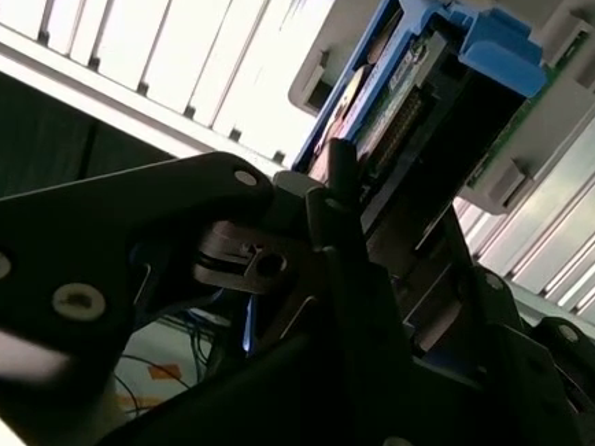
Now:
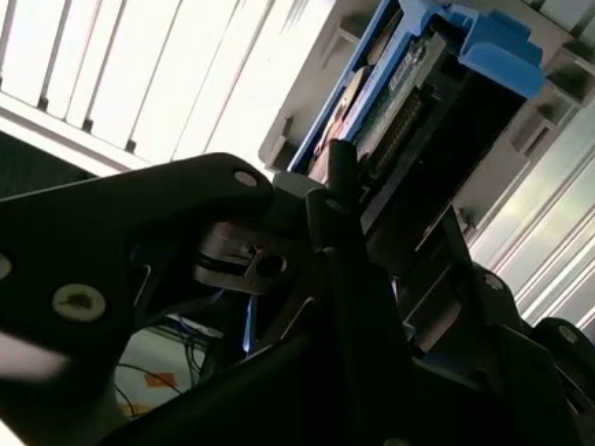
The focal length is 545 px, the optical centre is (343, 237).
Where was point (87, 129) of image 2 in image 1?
[93, 67]
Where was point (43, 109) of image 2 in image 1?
[44, 43]
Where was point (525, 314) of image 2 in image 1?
[580, 283]
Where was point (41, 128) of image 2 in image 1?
[43, 66]
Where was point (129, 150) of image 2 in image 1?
[141, 92]
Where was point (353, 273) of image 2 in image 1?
on the gripper
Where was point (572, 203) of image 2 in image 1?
out of view
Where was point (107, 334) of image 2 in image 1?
on the gripper
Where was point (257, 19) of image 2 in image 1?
out of view
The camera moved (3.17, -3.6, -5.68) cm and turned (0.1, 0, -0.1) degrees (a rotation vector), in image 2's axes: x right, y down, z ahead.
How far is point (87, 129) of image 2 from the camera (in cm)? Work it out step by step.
Match in image 1: (93, 67)
Lens distortion: small
Corrected for the turn = (93, 67) rotated by (-0.1, 0, 0.1) degrees = (93, 68)
Disparity in y = 68 − 129 = -61 px
Pixels from centre = 68 − 237 = -169 px
Depth = (focal length × move down − pixels from centre × move ahead) ÷ disparity = (545 × (-3.6) − (-169) × (-5.68)) ÷ (-61) = (-1962 − 959.92) ÷ (-61) = -2921.92 ÷ (-61) = 47.9 cm
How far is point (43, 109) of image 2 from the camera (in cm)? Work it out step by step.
Match in image 1: (44, 43)
Lens distortion: small
Corrected for the turn = (44, 43) rotated by (-0.1, 0, 0.1) degrees = (45, 44)
Disparity in y = 44 − 109 = -65 px
Pixels from centre = 44 − 237 = -193 px
Depth = (focal length × move down − pixels from centre × move ahead) ÷ disparity = (545 × (-3.6) − (-193) × (-5.68)) ÷ (-65) = (-1962 − 1096.24) ÷ (-65) = -3058.24 ÷ (-65) = 47.0 cm
